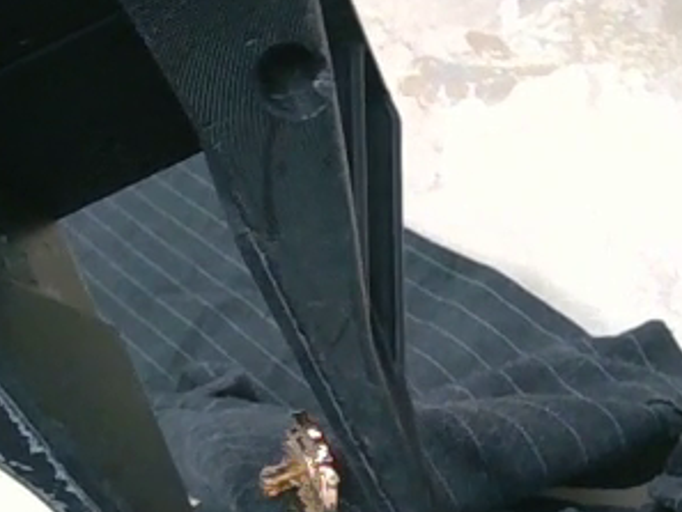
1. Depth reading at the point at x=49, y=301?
15.6 centimetres
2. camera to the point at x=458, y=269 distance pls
39.6 centimetres
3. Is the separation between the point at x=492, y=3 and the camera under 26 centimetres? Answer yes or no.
no
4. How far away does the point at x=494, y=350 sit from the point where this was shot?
36.3 centimetres
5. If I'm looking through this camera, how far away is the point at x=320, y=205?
12.4 centimetres
